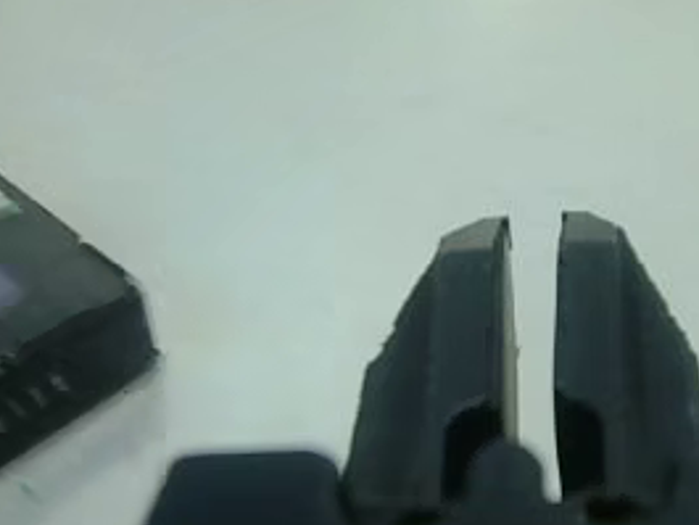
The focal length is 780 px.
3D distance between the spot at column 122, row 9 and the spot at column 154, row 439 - 19.4 centimetres.
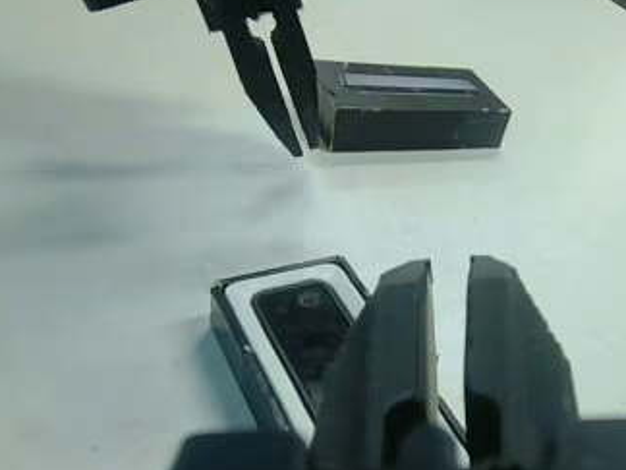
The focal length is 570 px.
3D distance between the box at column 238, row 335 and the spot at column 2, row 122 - 17.8 centimetres.
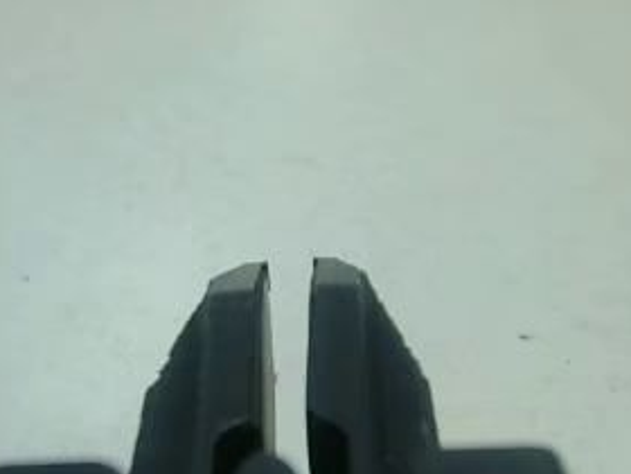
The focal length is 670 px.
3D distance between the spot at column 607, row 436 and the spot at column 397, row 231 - 8.3 centimetres.
